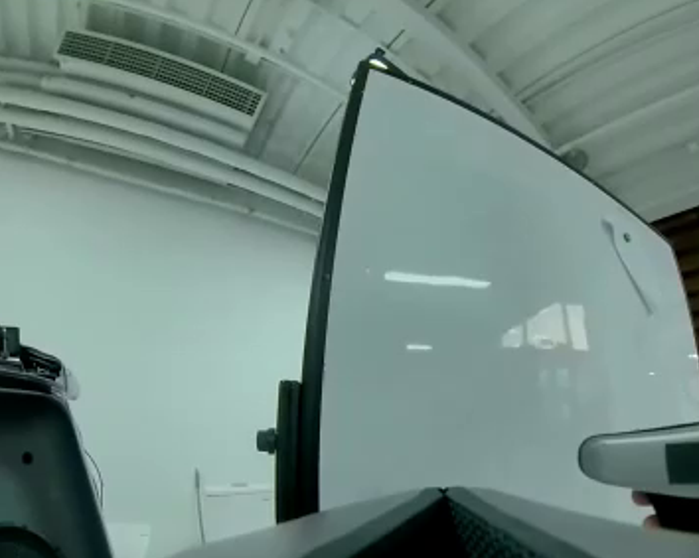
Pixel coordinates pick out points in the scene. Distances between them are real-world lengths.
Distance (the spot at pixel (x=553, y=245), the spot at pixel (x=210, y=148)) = 187.3 cm
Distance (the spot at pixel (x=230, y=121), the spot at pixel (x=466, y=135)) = 164.2 cm
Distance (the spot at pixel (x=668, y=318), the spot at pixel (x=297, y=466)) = 96.7 cm
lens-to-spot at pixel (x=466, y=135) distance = 50.6 cm
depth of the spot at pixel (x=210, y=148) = 173.4 cm
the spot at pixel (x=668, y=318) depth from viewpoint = 52.4 cm
